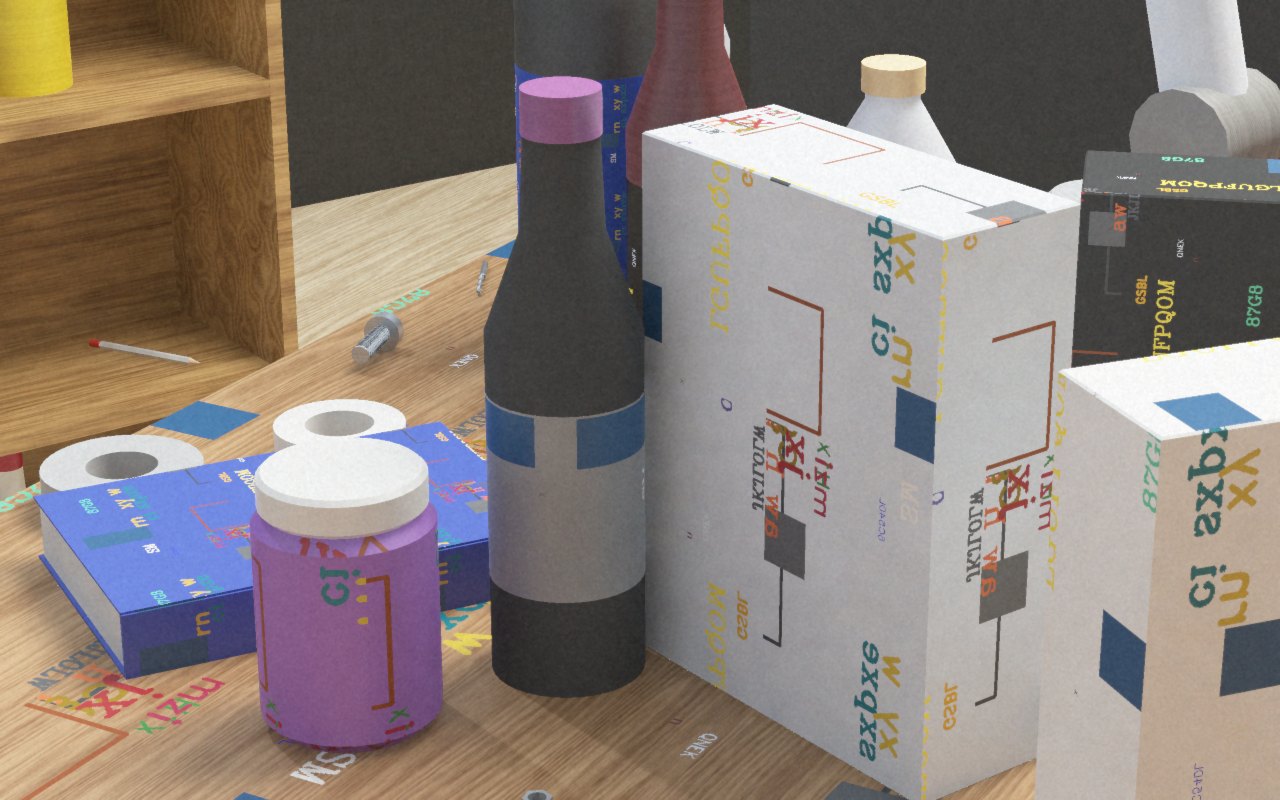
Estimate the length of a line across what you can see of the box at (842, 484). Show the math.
Real span ≈ 22.5 cm
Edge pixels: (827, 751), (863, 133)
Span in pixels = √((863 − 827)² + (751 − 133)²) = 619 px
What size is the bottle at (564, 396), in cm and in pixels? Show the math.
Real span ≈ 23.5 cm
Edge pixels: (564, 77), (564, 697)
Span in pixels = 697 − 77 = 620 px
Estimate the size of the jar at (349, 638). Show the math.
Real span ≈ 11.5 cm
Edge pixels: (338, 438), (356, 752)
Span in pixels = √((356 − 338)² + (752 − 438)²) = 315 px
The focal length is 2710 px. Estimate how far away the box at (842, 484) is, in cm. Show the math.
Distance from the camera = focal length × real span ÷ span in pixels = 2710 × 22.5 ÷ 619 = 98.5 cm
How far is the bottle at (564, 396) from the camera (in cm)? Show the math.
Distance from the camera = focal length × real span ÷ span in pixels = 2710 × 23.5 ÷ 620 = 102.7 cm
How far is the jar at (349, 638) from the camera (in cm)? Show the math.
Distance from the camera = focal length × real span ÷ span in pixels = 2710 × 11.5 ÷ 315 = 98.9 cm
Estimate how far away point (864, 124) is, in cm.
126.1
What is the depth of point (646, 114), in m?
1.25
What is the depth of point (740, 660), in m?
1.02
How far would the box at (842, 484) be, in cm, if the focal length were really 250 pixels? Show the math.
Distance from the camera = focal length × real span ÷ span in pixels = 250 × 22.5 ÷ 619 = 9.1 cm
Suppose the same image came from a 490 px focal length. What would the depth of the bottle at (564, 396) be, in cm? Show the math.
Distance from the camera = focal length × real span ÷ span in pixels = 490 × 23.5 ÷ 620 = 18.6 cm
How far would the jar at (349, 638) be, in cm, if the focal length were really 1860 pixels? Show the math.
Distance from the camera = focal length × real span ÷ span in pixels = 1860 × 11.5 ÷ 315 = 67.9 cm
